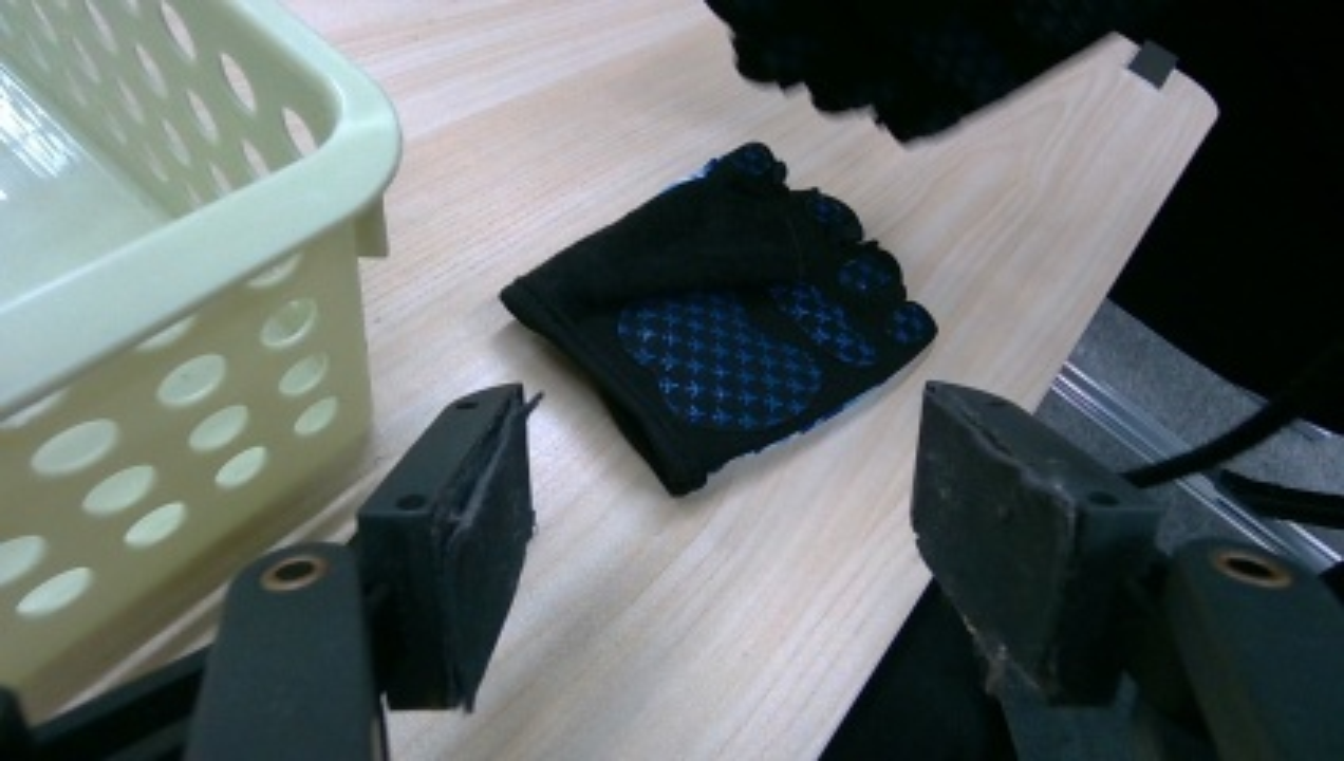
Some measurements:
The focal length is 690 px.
Of the black fabric at <724, 309> and the perforated basket at <204, 144>, the camera is closer to the perforated basket.
The real-world width of the black fabric at <724, 309> is close to 7.6 centimetres.
